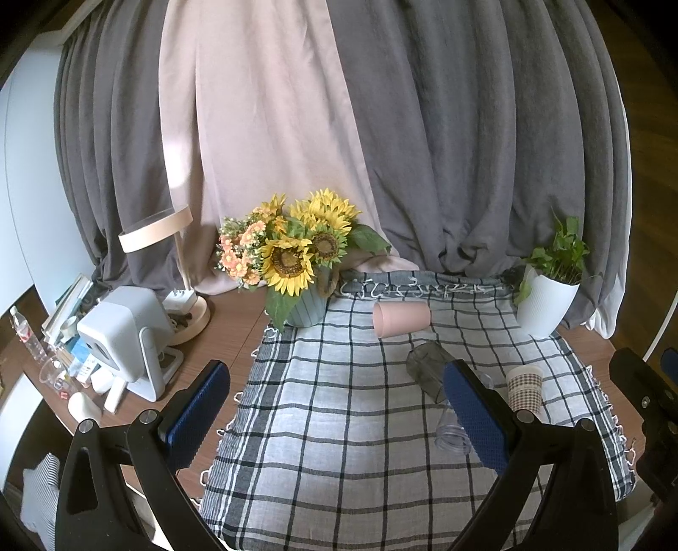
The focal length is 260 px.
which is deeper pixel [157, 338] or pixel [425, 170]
pixel [425, 170]
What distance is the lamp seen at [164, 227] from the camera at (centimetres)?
40.5 cm
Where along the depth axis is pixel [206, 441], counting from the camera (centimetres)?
33.1 cm
